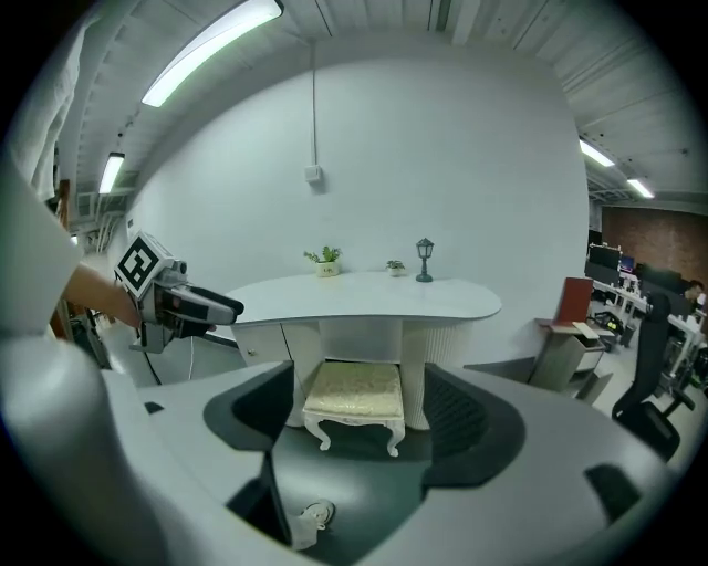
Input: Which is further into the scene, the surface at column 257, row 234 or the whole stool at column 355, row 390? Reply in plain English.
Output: When the surface at column 257, row 234 and the whole stool at column 355, row 390 are compared by camera distance, the farther is the surface at column 257, row 234.
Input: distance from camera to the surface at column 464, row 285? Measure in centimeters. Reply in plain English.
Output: The surface at column 464, row 285 lies at roughly 63.8 centimeters from the camera.
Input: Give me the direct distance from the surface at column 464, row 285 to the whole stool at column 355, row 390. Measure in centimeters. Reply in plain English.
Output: The surface at column 464, row 285 and the whole stool at column 355, row 390 are 61.0 centimeters apart.
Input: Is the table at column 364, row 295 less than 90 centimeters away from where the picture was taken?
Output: yes
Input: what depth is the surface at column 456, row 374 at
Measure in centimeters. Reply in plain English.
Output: The distance between the camera and the surface at column 456, row 374 comes out to 6.7 centimeters.
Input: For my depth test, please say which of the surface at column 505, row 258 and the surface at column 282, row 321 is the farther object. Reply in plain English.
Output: Seen from the camera, of the surface at column 505, row 258 and the surface at column 282, row 321 the further one is the surface at column 505, row 258.
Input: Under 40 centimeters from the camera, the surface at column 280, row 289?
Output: no
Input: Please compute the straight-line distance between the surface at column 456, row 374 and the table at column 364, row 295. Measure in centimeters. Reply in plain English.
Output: The actual distance between the surface at column 456, row 374 and the table at column 364, row 295 is close to 54.1 centimeters.
